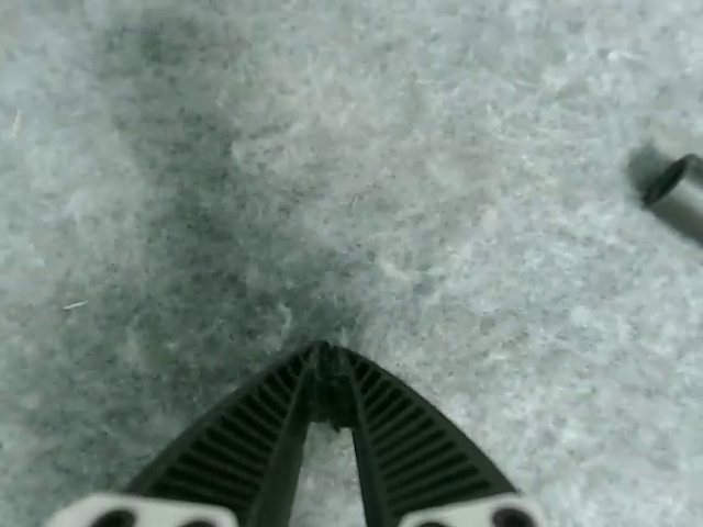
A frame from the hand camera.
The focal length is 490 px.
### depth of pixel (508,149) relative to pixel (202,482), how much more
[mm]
roughly 62 millimeters

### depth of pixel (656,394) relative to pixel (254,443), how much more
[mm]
roughly 39 millimeters

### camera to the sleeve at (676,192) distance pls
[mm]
roughly 129 millimeters

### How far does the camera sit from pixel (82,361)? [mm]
roughly 134 millimeters

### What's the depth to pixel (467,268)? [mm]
roughly 137 millimeters

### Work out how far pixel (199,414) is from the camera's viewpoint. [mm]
roughly 132 millimeters

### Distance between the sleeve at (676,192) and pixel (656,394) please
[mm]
roughly 53 millimeters

